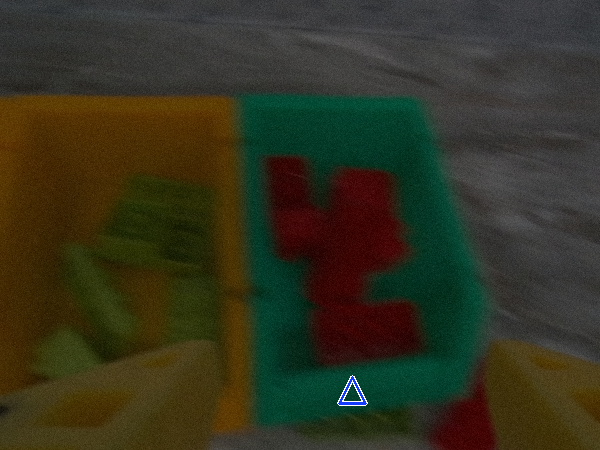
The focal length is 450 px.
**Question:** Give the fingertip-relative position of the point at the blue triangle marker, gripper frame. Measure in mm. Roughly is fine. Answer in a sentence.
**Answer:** Measured from the fingertips in the gripper frame, the point at the blue triangle marker lies 1 mm to the right, 123 mm down and 101 mm forward.

